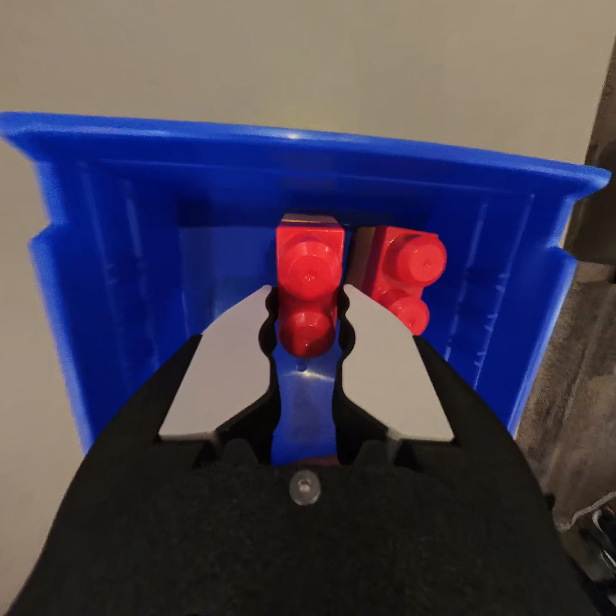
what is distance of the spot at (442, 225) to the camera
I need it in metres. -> 0.179 m
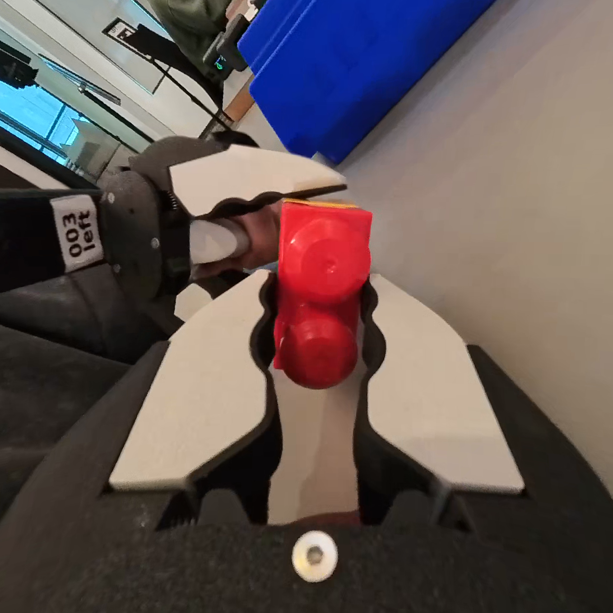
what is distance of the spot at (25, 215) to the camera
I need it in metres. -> 0.174 m
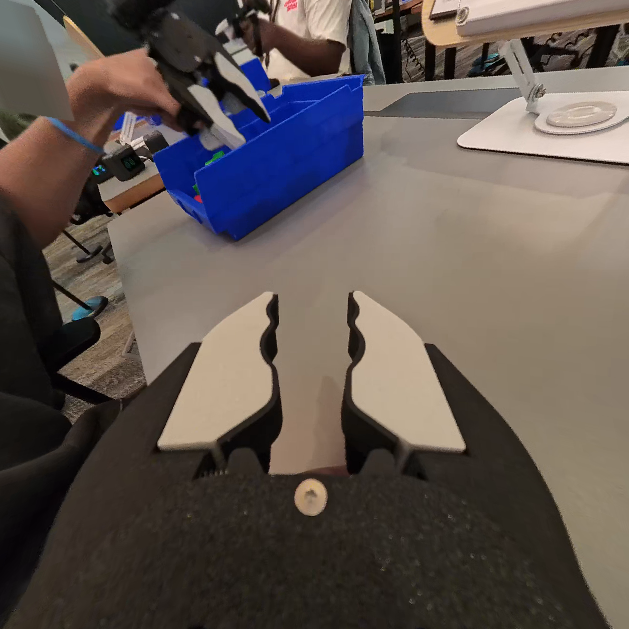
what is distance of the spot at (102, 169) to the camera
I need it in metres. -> 0.747 m
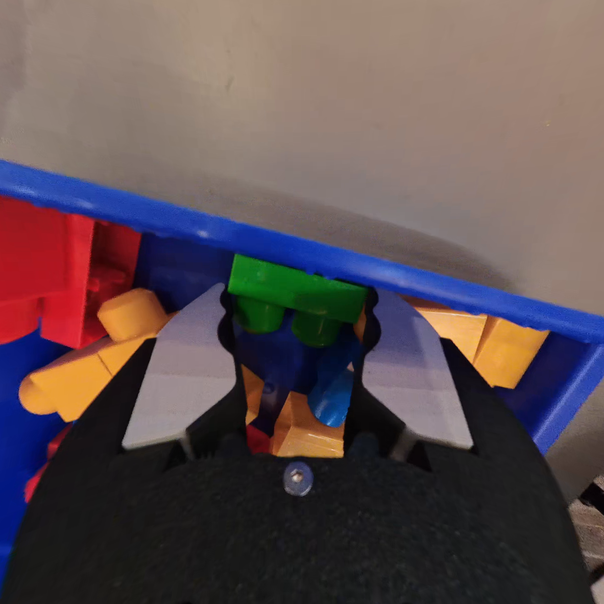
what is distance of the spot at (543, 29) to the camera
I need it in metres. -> 0.116 m
